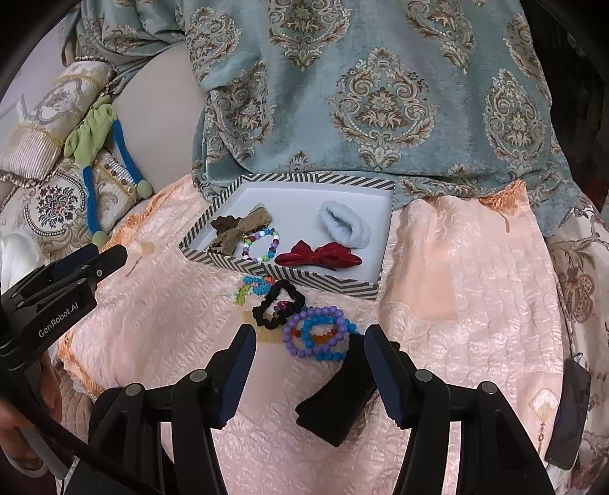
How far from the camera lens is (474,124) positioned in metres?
0.290

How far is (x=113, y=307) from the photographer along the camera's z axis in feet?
1.006

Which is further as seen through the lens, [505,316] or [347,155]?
[347,155]

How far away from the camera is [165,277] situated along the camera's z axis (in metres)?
0.366

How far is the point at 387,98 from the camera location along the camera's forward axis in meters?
0.341

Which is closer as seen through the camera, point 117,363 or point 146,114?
point 117,363

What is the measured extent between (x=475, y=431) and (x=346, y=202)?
402 mm

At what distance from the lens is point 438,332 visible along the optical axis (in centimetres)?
22.6

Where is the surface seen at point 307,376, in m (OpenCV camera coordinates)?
(0.001, 0.110, 0.225)

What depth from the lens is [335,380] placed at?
18.6 cm

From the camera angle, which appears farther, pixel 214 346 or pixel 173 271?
pixel 173 271

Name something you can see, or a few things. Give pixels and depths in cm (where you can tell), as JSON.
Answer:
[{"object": "red bow", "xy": [318, 258], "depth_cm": 30.8}, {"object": "pale blue scrunchie", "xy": [345, 224], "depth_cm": 32.3}, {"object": "striped-rim white tray", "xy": [327, 283], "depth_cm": 28.1}, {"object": "multicolour bead bracelet", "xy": [263, 243]}, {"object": "black scrunchie", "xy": [278, 305], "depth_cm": 28.0}, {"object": "teal patterned drape", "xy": [362, 95], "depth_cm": 35.5}]

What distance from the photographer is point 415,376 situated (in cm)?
7.2

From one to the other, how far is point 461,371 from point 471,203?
0.981 feet

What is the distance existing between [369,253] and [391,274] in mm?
49

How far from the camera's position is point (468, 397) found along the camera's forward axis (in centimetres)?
6.0

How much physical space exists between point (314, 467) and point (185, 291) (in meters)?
0.300

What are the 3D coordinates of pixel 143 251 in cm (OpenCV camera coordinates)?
(-37.4, -4.2, 44.4)
